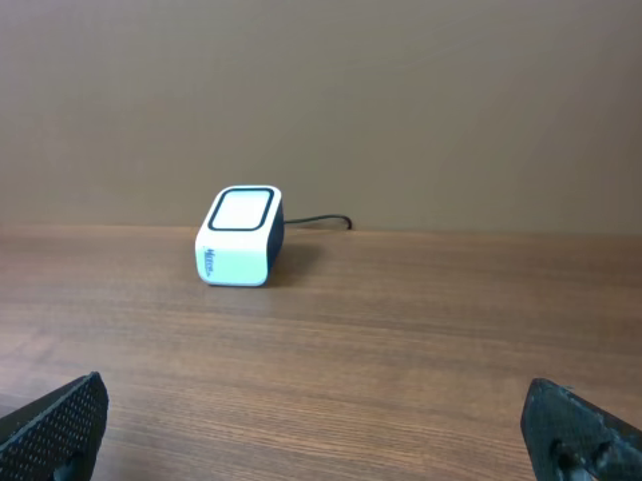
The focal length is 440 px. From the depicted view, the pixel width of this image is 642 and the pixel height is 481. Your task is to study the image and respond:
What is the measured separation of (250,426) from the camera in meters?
0.328

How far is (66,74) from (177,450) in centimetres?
58.7

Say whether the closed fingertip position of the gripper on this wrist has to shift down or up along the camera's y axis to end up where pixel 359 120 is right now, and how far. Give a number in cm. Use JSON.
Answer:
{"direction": "up", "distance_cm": 19.5}

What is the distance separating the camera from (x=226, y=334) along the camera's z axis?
0.437 meters

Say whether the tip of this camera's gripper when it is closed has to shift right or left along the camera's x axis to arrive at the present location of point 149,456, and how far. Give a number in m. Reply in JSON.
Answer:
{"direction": "left", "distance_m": 0.122}

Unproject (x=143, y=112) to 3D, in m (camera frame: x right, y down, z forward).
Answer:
(-0.265, -0.191, 0.640)

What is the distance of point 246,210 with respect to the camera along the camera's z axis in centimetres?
54.1

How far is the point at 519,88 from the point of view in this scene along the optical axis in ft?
1.728

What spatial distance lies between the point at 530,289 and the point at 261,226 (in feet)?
1.017

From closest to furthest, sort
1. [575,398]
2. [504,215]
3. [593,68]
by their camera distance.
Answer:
[575,398]
[593,68]
[504,215]

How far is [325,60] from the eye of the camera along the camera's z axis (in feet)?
1.826

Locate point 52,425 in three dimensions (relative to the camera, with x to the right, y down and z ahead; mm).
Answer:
(-47, 33, 75)

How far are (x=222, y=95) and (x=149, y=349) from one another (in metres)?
0.362

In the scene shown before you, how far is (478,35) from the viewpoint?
50.9 cm

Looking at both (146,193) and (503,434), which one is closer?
(503,434)

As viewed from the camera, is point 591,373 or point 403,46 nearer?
point 591,373

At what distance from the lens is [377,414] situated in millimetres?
331

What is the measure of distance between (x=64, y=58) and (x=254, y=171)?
12.78 inches

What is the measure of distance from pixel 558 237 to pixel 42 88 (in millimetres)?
788

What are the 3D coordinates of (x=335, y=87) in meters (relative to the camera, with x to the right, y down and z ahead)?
(0.018, -0.201, 0.570)

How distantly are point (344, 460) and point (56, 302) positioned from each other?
0.410 meters

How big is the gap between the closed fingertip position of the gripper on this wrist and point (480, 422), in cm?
27.1

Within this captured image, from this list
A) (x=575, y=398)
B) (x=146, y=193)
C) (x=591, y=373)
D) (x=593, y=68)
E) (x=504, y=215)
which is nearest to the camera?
(x=575, y=398)

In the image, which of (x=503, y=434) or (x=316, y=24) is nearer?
(x=503, y=434)

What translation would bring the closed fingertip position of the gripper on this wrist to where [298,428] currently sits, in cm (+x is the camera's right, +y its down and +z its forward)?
(-1.5, 10.6, 22.9)

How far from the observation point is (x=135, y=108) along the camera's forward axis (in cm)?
64.0

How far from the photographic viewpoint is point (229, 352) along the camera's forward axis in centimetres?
41.0
